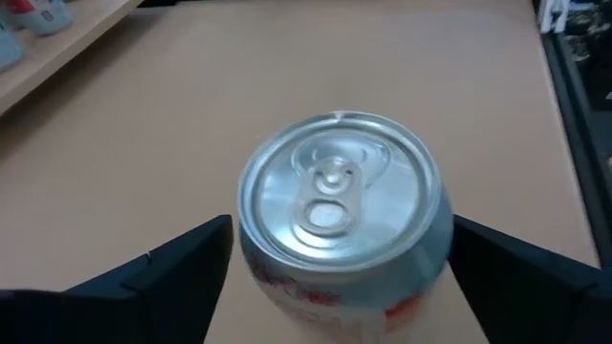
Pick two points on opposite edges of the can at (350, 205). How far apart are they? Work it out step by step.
True size ≈ 6.6 cm
Edges: (289, 313), (397, 123)
Size in the image = √((397 - 289)² + (313 - 123)²) = 219 px
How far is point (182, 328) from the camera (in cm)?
7.3
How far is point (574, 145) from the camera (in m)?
0.235
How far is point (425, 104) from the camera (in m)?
0.291
